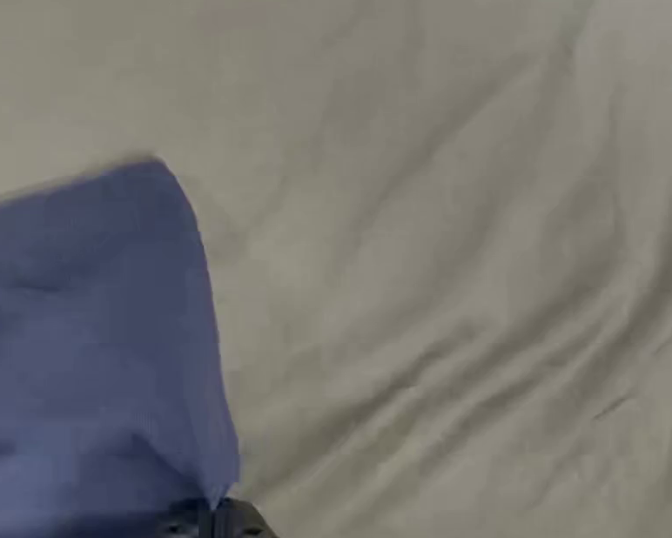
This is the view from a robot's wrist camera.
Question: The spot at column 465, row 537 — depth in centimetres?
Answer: That's 13.8 centimeters.

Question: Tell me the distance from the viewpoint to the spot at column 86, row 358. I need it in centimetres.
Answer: Estimated at 17.0 centimeters.

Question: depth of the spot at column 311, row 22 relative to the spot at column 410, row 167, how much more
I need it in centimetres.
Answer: The spot at column 311, row 22 is 4.7 centimeters farther back.

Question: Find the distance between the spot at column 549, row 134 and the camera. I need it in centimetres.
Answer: Close to 23.7 centimeters.

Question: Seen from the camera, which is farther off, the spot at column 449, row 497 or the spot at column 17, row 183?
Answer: My answer is the spot at column 17, row 183.

